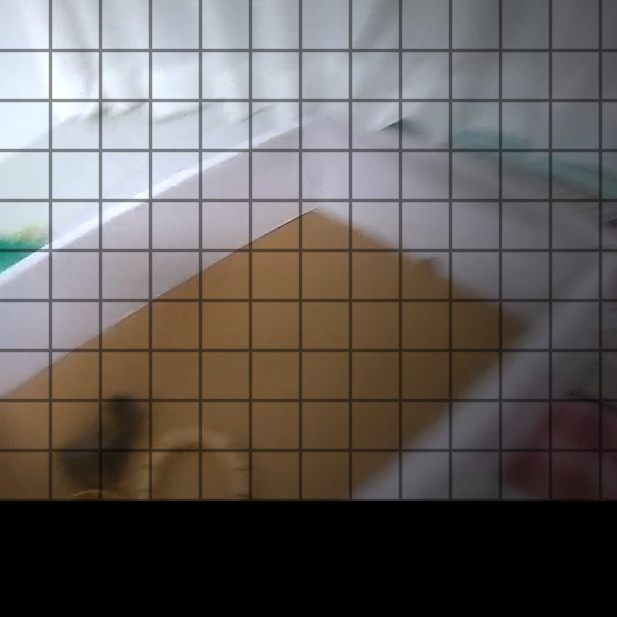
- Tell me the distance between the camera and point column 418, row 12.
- From the viewpoint of this photo, point column 418, row 12 is 556 mm away.
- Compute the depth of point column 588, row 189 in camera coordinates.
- The image puts point column 588, row 189 at a depth of 533 mm.
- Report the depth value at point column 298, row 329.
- Point column 298, row 329 has a depth from the camera of 389 mm.
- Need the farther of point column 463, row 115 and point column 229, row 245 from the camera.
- As for point column 463, row 115 and point column 229, row 245, the farther away is point column 463, row 115.
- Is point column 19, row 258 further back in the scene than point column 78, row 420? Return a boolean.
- True
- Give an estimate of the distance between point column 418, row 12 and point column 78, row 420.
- The direct distance between point column 418, row 12 and point column 78, row 420 works out to 547 mm.
